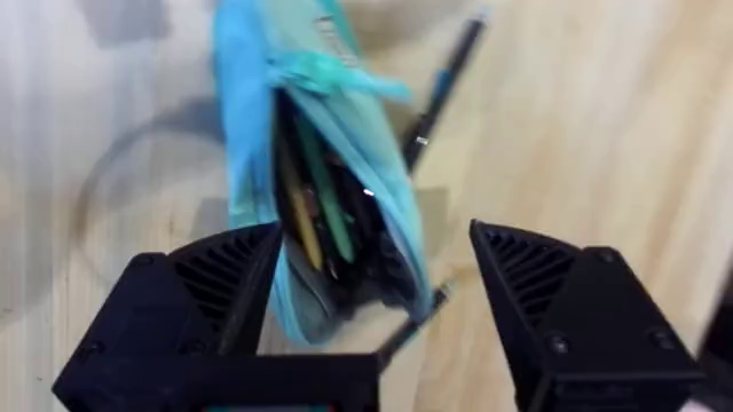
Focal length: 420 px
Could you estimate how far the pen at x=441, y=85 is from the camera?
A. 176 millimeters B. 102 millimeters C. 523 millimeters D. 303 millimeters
D
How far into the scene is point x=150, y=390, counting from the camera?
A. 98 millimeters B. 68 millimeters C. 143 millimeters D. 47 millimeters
A
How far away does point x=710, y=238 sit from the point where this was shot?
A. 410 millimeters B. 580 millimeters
A
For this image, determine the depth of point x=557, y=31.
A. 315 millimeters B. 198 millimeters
A
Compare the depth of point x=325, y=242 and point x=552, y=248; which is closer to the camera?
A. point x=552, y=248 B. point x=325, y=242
A
